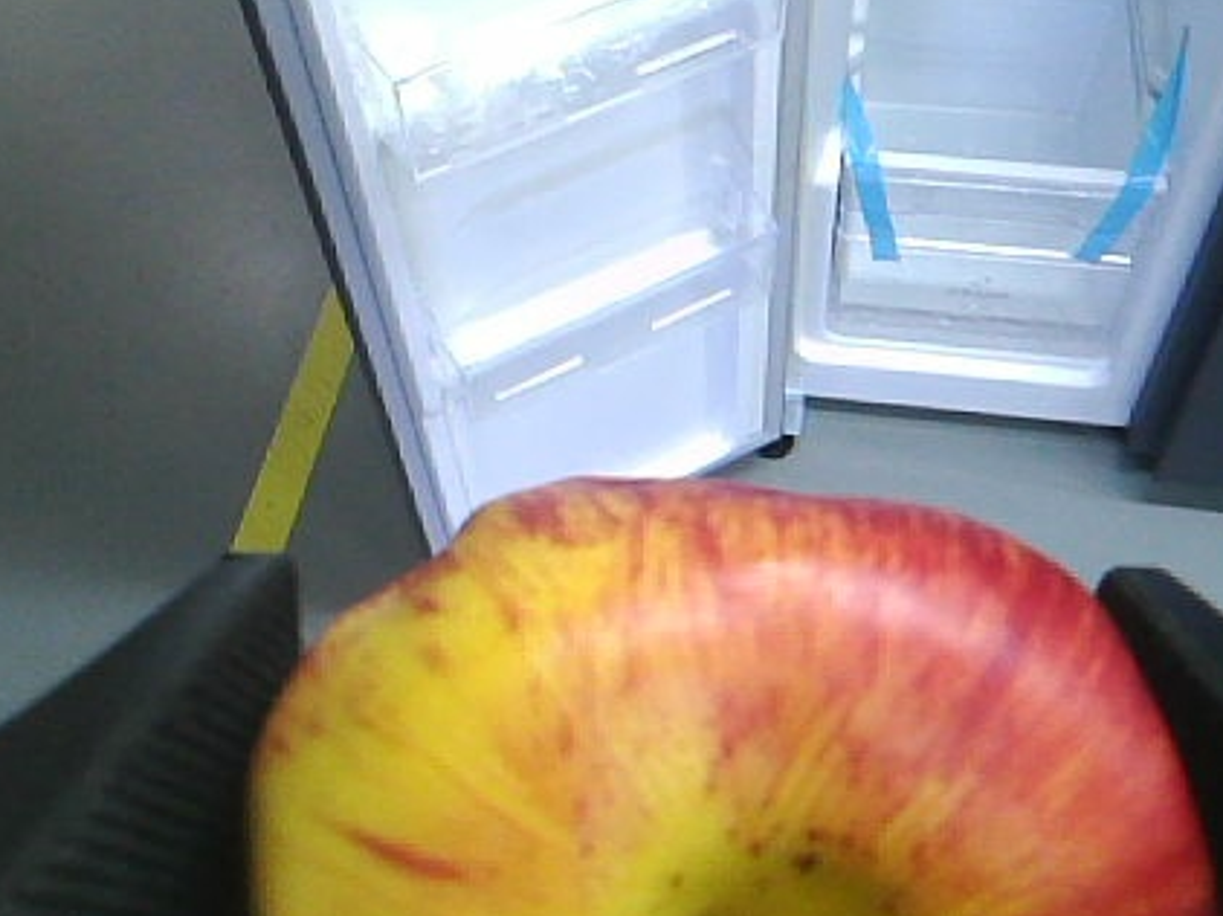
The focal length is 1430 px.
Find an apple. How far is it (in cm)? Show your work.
Position in the image: (737, 772)
Endpoints: (259, 765), (1180, 765)
Size in the image = 1180 - 259 = 921 px
Physical size ≈ 6.0 cm
Depth = focal length × physical size / size in the image = 1430 × 6.0 / 921 = 9.3 cm
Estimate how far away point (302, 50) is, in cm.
84.0
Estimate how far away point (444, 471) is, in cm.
121.2
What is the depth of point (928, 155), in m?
1.349
